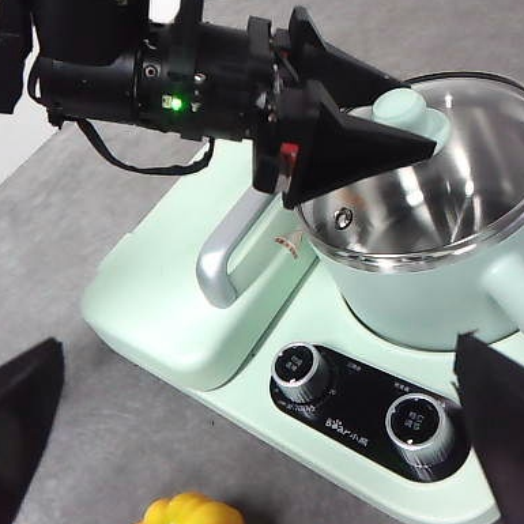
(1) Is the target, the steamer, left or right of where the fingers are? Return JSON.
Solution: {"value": "right"}
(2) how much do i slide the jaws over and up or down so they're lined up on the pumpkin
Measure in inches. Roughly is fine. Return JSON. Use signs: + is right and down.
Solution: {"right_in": -2, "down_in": 9}
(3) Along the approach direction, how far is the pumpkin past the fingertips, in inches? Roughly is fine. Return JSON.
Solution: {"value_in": 7}
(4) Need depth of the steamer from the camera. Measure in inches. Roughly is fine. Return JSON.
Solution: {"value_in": 12}
